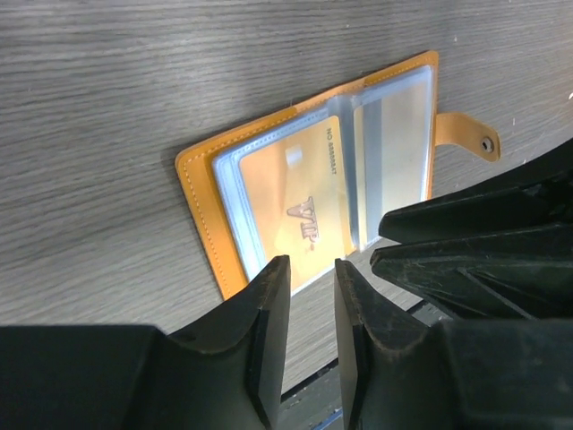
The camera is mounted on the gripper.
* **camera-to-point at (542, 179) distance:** 15 cm
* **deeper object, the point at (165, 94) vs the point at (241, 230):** the point at (241, 230)
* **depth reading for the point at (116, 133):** 14 cm
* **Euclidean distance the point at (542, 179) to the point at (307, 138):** 10 cm
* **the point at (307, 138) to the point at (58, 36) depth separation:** 6 cm
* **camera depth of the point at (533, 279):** 14 cm
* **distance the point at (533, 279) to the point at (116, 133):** 16 cm
